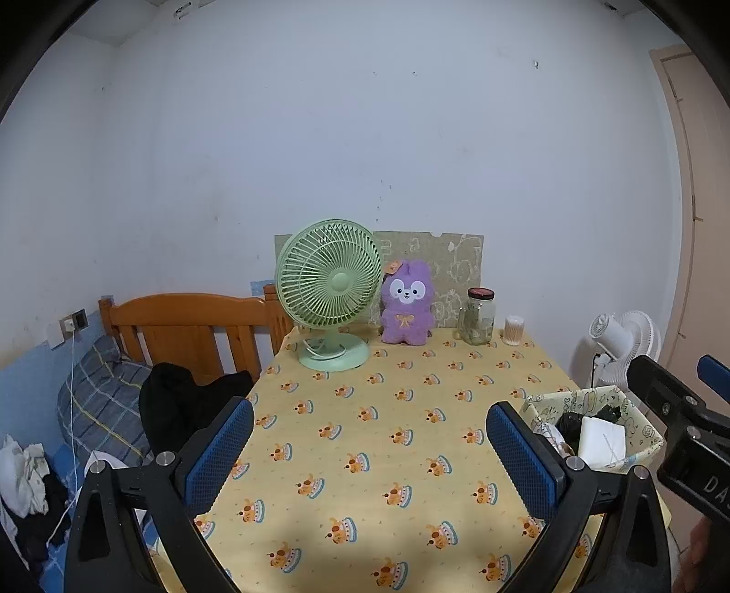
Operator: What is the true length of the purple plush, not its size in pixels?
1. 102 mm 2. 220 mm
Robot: 2
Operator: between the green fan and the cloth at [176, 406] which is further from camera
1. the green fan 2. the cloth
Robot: 2
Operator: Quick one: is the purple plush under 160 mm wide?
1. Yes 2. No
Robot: 1
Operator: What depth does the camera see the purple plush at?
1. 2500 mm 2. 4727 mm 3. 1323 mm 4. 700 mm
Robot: 4
